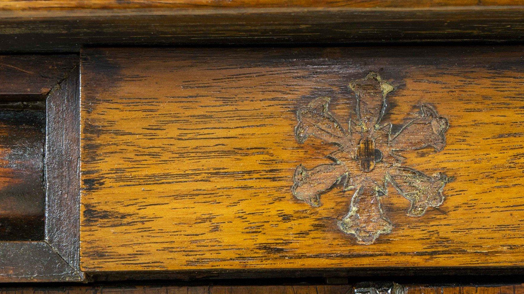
From this photo, how wide is the inlay center medallion? Use centimetres. about 5.6 centimetres
How far does the drawer front lie from the point of view of this shot? Use centimetres. about 28.0 centimetres
